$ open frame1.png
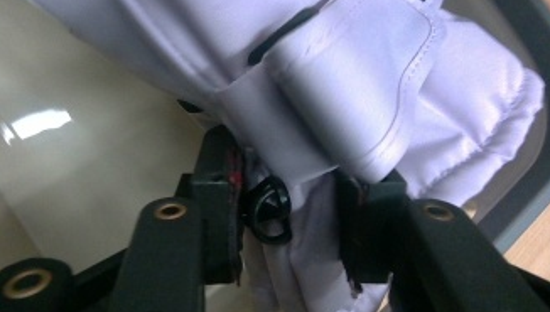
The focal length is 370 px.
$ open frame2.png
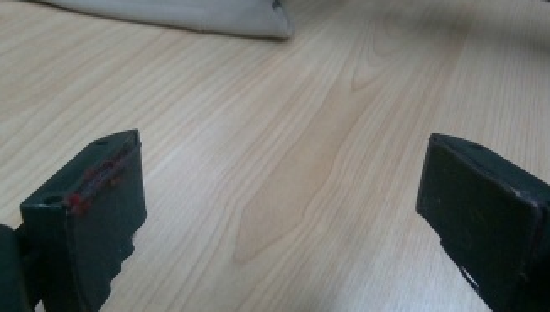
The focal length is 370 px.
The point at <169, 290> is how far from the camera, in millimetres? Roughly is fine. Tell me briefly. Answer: Close to 127 mm.
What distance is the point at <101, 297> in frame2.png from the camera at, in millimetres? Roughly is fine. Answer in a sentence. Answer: The point at <101, 297> in frame2.png sits about 74 mm away.
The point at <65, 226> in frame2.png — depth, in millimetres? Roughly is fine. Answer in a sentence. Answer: It's roughly 62 mm from the lens.
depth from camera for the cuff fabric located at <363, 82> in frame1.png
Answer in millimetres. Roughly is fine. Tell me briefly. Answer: 75 mm from the camera.
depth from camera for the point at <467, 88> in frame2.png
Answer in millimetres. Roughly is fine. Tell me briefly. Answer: Estimated at 235 mm.
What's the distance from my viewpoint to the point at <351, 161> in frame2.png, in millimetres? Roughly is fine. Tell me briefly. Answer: 180 mm from the camera.
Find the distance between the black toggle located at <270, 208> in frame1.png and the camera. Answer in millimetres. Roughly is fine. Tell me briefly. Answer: Roughly 86 mm from the viewpoint.
